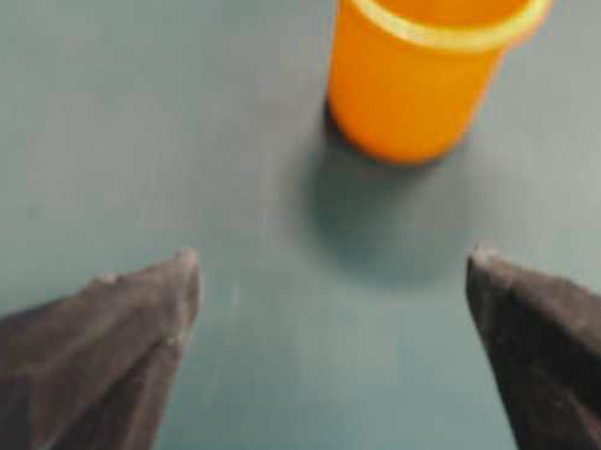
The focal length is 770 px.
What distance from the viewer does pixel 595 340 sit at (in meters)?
0.11

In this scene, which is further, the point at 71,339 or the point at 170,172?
the point at 170,172

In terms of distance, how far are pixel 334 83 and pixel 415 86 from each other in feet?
0.12

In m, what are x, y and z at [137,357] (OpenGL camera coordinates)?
(-0.028, -0.023, -0.132)

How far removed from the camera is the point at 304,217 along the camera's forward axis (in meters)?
0.23

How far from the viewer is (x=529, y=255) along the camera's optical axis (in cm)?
23.2

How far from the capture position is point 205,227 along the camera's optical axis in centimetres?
22.9

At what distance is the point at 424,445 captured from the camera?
0.20 metres

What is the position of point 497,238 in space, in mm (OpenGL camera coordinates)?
(60, -4, -235)

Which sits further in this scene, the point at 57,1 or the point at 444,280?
the point at 57,1

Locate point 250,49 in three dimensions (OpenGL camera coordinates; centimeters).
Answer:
(-1.7, 5.9, -26.2)

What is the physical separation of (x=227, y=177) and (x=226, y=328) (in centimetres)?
4.9

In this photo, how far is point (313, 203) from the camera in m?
0.24

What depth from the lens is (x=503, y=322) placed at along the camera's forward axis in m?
0.14

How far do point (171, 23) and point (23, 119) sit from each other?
0.197ft

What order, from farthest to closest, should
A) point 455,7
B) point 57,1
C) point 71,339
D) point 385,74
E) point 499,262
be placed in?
1. point 57,1
2. point 455,7
3. point 385,74
4. point 499,262
5. point 71,339

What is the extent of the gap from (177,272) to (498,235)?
119mm

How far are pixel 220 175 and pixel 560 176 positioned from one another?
108 mm

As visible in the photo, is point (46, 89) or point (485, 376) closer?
point (485, 376)

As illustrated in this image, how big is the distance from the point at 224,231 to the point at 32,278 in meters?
0.06

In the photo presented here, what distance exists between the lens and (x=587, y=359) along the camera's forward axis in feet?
0.35

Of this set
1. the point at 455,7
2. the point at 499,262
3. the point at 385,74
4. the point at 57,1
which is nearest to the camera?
the point at 499,262

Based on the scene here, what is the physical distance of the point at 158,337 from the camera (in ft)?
0.46
